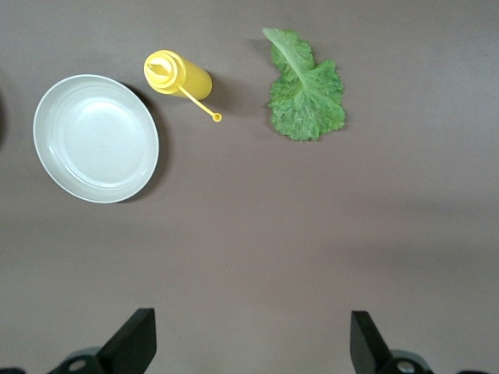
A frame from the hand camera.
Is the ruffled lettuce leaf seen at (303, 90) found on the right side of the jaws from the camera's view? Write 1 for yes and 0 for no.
1
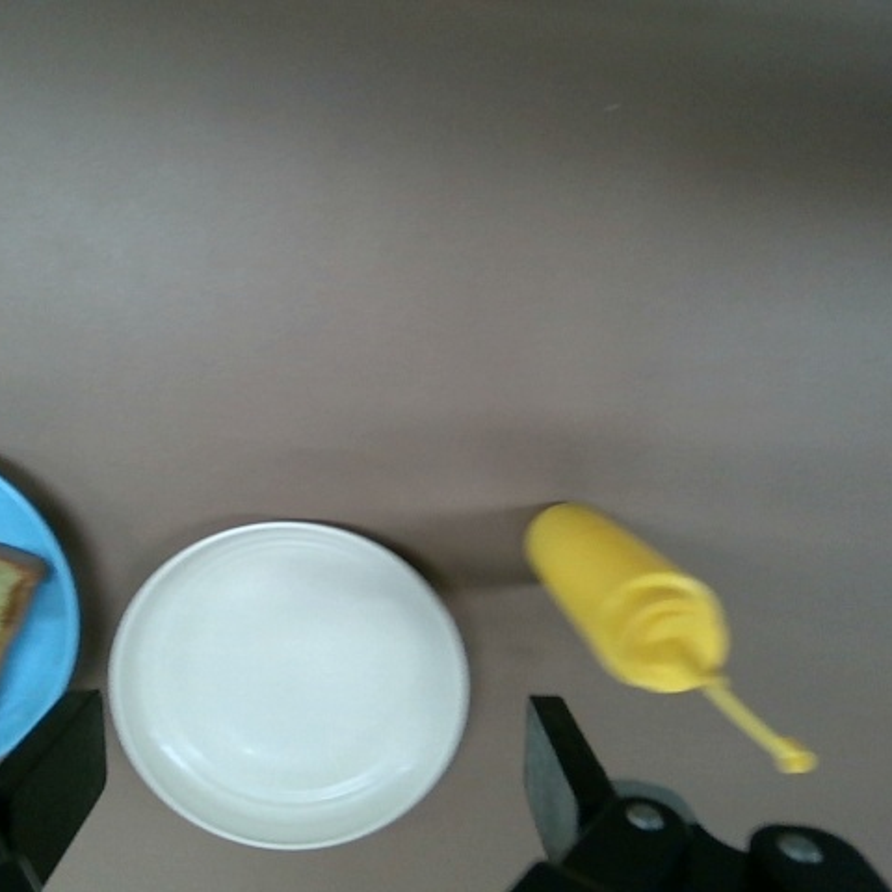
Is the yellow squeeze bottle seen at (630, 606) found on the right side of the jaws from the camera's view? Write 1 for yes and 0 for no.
1
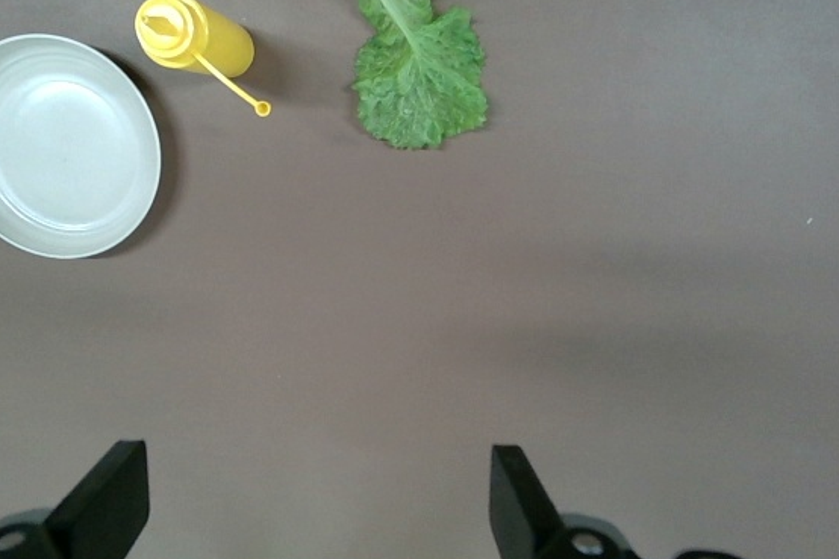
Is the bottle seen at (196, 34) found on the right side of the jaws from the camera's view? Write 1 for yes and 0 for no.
0
